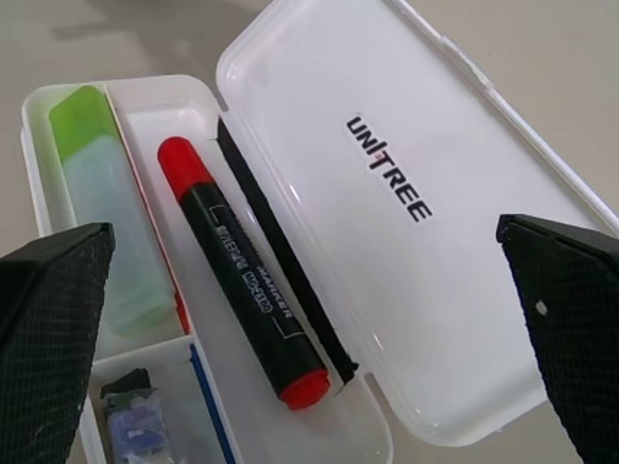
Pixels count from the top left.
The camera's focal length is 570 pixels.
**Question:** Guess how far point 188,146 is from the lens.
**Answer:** The camera is 24.3 cm from point 188,146.

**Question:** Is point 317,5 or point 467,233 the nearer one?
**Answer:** Closer: point 467,233

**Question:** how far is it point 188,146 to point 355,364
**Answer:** roughly 11.5 cm

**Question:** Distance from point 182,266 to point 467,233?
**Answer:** I get 10.7 cm.

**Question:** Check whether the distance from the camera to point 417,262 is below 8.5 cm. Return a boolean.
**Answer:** false

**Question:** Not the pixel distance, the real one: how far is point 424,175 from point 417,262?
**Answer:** Close to 3.1 cm.

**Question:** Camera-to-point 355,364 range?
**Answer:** Roughly 19.8 cm from the viewpoint.

